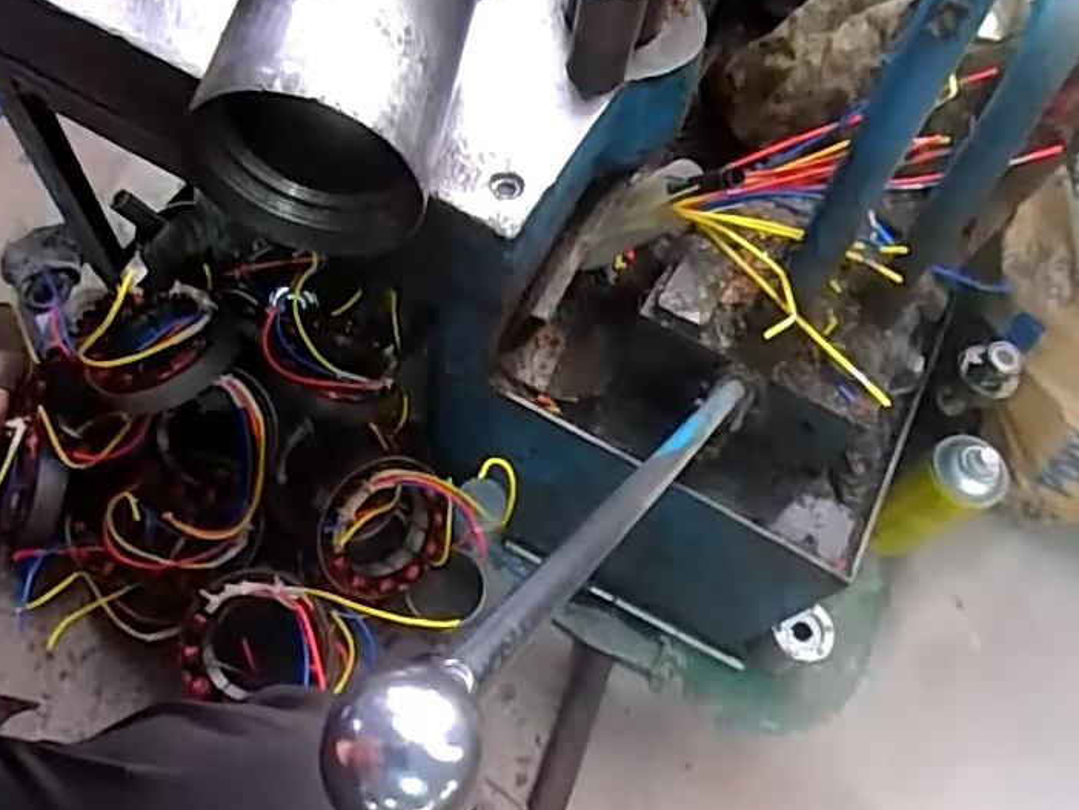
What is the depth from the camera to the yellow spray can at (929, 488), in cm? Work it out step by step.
Edge pixels: (868, 544), (1009, 469)
Actual size across the line of sight ~ 14.5 cm
Size in the image = sqrt((1009 - 868)**2 + (544 - 469)**2) = 160 px
Focal length ~ 870 px
Distance from the camera = focal length * actual size / size in the image = 870 * 14.5 / 160 = 78.8 cm
